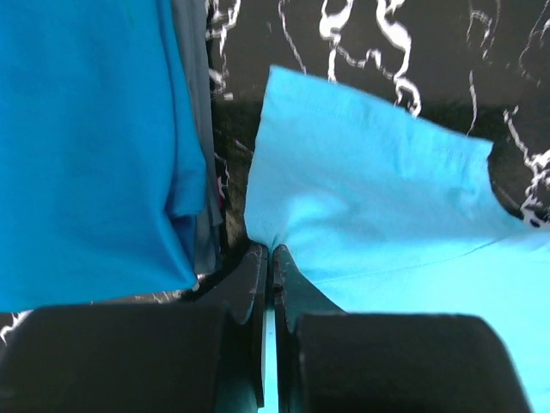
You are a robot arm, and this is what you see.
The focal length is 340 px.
please estimate depth for point (394, 225)
It's 18.6 cm away.

What's the range from the camera to point (409, 395)?
Looks like 3.0 cm.

Please report the distance between the lens and point (65, 72).
Roughly 16.6 cm.

What's the camera depth reading for point (260, 27)?
Maybe 22.3 cm.

